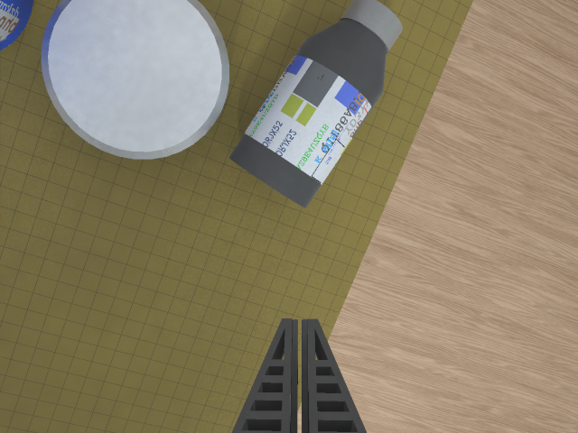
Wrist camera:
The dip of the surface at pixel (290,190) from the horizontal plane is 16°.
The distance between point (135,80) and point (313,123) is 8.6 centimetres.
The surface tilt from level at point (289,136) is 20°.
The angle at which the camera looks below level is 74°.
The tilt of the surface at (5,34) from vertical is 0°.
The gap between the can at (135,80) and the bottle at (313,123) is 1.6 centimetres.
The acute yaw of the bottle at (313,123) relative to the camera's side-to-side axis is 56°.
